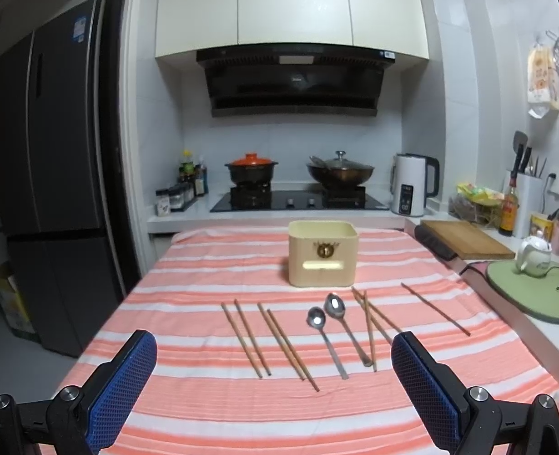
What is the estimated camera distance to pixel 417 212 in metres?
1.034

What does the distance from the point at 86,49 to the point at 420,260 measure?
57.67 inches

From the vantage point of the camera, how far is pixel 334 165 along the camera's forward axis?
1.277 m

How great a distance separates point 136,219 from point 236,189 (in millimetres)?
477

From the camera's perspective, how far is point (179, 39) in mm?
1010

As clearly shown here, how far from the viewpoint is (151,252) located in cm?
107.6

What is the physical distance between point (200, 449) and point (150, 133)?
1161 millimetres

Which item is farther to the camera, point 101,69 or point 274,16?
point 274,16

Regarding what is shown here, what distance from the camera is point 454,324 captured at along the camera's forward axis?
0.475 m

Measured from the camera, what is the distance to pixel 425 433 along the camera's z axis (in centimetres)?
25.3

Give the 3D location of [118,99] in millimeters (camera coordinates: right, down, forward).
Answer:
(-583, -485, 838)

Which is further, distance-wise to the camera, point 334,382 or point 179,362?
point 179,362

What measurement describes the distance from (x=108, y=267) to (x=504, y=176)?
171.2 cm

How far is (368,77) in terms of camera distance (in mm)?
1238

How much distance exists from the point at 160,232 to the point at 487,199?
4.283 feet

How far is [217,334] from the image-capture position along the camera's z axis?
492 millimetres

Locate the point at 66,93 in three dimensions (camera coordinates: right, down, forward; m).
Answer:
(-0.877, -0.589, 0.824)

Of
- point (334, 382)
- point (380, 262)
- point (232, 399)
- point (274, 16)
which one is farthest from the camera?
point (274, 16)

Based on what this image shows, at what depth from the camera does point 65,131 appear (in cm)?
87.4

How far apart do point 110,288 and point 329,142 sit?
135.7 centimetres

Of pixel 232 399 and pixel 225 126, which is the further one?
pixel 225 126

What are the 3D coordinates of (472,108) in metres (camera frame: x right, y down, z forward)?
(0.877, -0.563, 0.977)

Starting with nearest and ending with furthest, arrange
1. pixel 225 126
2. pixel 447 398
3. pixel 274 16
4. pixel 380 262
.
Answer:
pixel 447 398 → pixel 380 262 → pixel 274 16 → pixel 225 126
